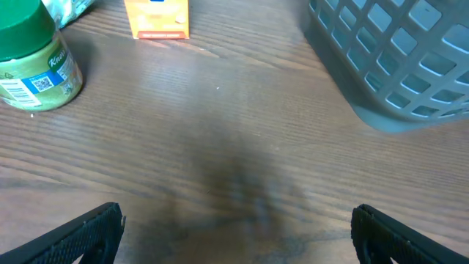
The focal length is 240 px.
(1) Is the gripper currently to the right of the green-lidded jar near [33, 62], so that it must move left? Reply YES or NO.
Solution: YES
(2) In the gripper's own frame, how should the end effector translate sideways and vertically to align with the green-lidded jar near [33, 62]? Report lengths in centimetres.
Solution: Move the gripper 15.5 centimeters to the left and 4.1 centimeters up.
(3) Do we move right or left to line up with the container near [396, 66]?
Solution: Right, no doubt.
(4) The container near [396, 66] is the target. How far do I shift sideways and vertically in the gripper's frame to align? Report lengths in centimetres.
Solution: The alignment correction needed for the container near [396, 66] in gripper coordinates is 13.3 centimeters to the right and 3.6 centimeters up.
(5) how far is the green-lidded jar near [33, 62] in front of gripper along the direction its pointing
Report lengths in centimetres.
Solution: Close to 11.4 centimeters.
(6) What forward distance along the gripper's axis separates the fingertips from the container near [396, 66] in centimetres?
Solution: 12.8 centimeters ahead.
